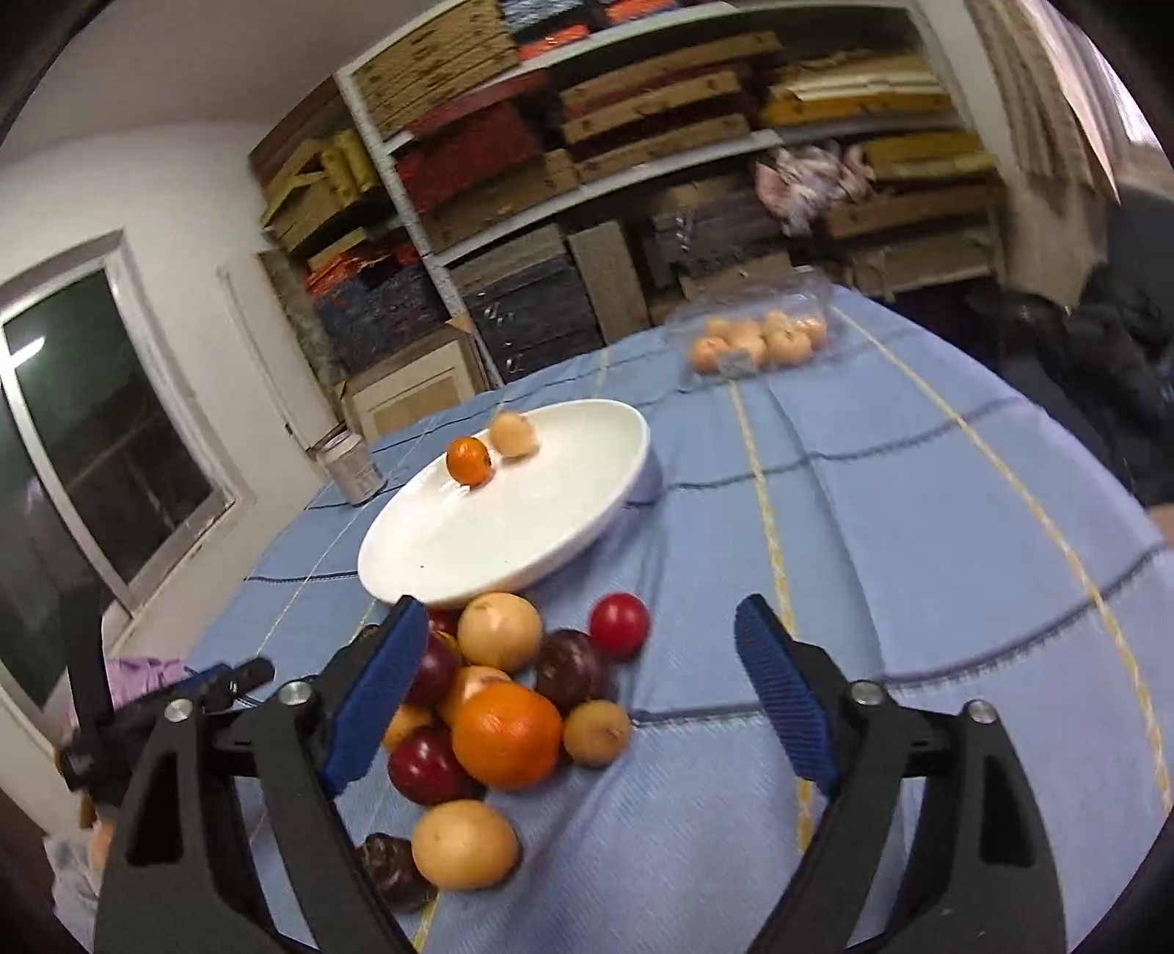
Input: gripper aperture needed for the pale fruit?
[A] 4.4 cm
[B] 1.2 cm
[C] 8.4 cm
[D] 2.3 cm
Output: A
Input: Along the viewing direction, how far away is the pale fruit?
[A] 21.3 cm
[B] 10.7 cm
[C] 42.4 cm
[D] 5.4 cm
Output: C
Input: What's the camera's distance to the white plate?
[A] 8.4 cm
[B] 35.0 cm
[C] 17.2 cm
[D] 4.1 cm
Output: B
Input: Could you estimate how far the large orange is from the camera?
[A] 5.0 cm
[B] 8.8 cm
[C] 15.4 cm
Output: C
